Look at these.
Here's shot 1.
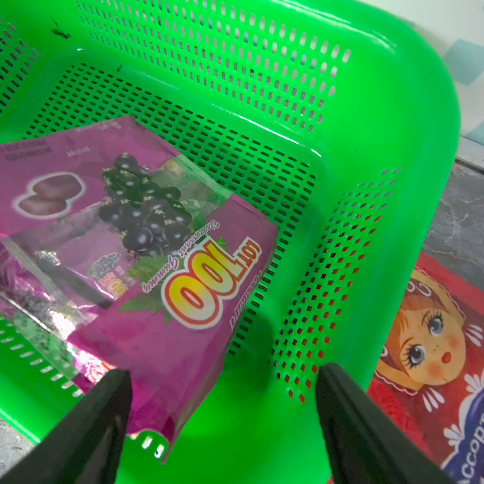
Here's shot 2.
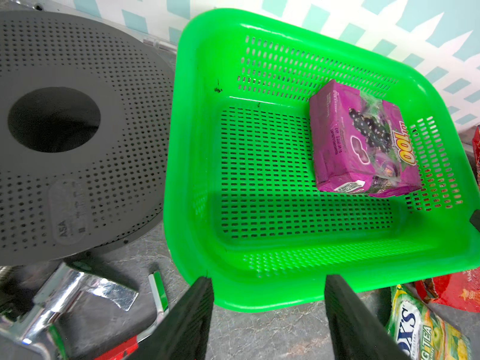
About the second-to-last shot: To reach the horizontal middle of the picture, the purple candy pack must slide right.
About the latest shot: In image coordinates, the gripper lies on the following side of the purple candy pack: left.
